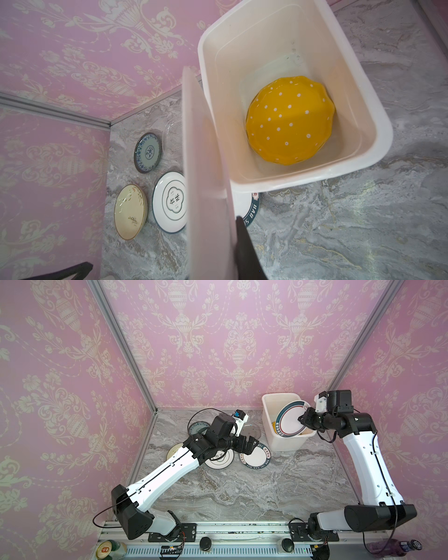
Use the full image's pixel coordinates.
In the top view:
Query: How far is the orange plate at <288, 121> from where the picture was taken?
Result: 36.8 centimeters
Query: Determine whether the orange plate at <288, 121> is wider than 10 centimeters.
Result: yes
